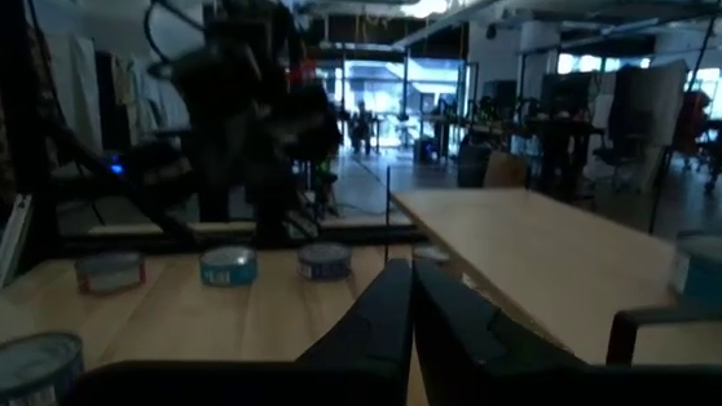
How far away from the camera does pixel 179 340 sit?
0.459m

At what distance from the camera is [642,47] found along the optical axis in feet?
14.507

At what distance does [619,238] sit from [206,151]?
369 mm

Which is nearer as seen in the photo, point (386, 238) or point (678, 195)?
point (386, 238)

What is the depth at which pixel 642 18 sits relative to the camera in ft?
14.330

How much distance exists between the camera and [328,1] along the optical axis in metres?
4.661

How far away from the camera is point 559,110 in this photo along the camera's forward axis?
12.951ft

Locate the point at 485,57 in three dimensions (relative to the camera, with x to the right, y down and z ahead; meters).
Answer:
(1.399, -1.627, 4.662)

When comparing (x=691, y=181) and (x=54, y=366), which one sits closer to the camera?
(x=54, y=366)

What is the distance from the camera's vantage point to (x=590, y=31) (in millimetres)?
4523

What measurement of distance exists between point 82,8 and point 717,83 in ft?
18.374

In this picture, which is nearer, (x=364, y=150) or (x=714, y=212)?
(x=714, y=212)

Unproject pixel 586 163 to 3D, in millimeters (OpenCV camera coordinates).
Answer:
(2104, -366, 3845)

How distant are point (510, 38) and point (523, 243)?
495.7 cm

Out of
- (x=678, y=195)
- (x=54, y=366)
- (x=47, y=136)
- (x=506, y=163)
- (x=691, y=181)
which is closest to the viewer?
(x=54, y=366)

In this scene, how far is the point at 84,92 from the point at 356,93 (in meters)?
2.477

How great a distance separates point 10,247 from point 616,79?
4.382 m

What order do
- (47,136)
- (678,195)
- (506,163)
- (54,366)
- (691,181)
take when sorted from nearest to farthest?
1. (54,366)
2. (47,136)
3. (506,163)
4. (678,195)
5. (691,181)

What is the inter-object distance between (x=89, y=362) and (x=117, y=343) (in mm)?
38

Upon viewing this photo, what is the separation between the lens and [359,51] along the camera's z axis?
4.563 meters

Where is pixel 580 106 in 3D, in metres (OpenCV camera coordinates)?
(2.059, -0.903, 3.875)

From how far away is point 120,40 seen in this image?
354.0cm

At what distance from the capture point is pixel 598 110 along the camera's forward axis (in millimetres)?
3833
